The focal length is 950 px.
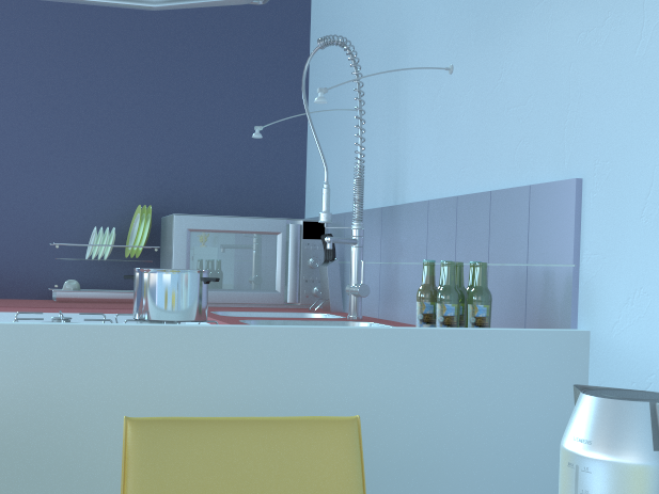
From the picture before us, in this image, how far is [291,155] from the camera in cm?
409

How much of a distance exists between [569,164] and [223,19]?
7.46ft

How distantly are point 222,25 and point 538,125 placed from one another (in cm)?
211

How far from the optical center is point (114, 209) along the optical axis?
3.86 m

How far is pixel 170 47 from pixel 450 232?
1817mm

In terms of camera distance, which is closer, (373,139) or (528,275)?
(528,275)

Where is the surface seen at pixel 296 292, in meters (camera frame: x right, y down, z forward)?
(-0.13, 0.18, 3.68)

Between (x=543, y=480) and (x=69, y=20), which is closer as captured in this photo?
(x=543, y=480)

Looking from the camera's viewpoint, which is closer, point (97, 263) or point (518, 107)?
point (518, 107)

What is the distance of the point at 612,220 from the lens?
6.38 ft

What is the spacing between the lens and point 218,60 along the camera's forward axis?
3999 millimetres

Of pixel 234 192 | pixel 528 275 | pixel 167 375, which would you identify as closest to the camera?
pixel 167 375

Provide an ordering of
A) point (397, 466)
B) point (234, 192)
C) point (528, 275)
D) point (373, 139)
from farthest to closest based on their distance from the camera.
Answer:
point (234, 192) → point (373, 139) → point (528, 275) → point (397, 466)

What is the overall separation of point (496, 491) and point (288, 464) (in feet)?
2.42

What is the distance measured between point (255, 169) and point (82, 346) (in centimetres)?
241

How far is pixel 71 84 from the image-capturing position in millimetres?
3816

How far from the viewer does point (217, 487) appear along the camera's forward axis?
1304 mm

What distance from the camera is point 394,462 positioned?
1868mm

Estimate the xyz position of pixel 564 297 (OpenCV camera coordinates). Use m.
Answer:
(0.51, 0.11, 2.07)

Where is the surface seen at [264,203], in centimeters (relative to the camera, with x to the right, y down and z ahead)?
(-28, -19, 405)

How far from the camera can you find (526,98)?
230cm

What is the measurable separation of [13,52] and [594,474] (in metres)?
3.44

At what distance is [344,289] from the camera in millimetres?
3516
